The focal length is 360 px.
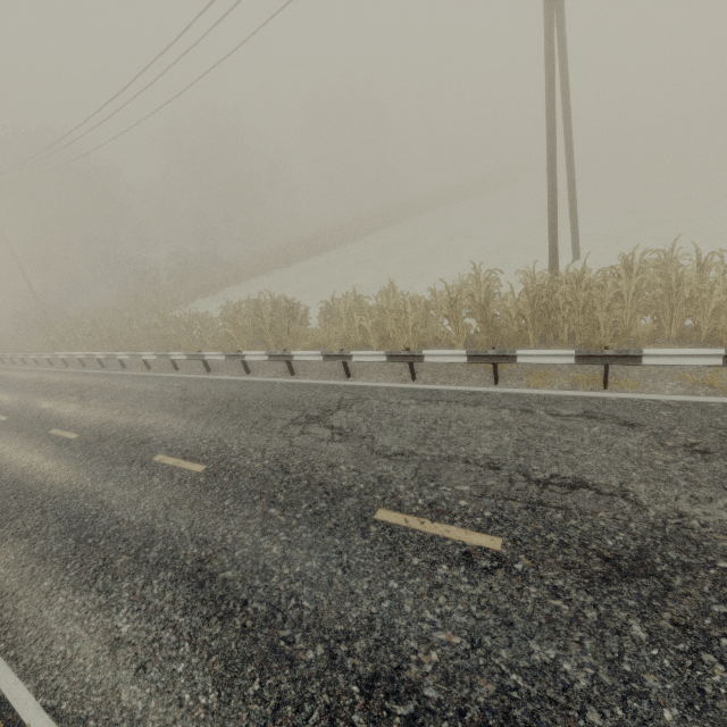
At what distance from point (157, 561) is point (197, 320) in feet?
38.2

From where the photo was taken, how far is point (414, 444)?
658 cm

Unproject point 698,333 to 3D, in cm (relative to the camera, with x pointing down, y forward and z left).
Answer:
(-62, 750, -691)

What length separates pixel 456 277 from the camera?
1855 cm

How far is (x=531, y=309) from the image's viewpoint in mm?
8453

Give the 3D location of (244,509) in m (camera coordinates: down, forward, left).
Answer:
(2.49, 6.19, 2.02)

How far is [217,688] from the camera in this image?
396 centimetres

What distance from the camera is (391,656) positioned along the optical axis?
12.4 ft

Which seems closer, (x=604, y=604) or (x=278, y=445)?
(x=604, y=604)

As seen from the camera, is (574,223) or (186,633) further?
(574,223)

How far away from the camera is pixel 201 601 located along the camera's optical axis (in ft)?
16.1

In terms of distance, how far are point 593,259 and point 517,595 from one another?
15712 millimetres

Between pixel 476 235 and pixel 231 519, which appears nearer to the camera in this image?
pixel 231 519

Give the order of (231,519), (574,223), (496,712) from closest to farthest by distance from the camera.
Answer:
(496,712) → (231,519) → (574,223)

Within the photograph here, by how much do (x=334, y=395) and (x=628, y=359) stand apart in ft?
19.8

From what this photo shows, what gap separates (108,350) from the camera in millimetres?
19000

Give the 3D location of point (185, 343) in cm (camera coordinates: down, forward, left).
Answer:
(-91, 1662, 813)

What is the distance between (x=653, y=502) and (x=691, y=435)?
61.9 inches

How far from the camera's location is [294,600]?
457cm

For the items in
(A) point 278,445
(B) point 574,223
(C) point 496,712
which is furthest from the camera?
(B) point 574,223

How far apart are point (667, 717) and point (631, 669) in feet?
1.10

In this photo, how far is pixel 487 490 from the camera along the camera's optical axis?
528cm

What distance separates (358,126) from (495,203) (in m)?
33.9
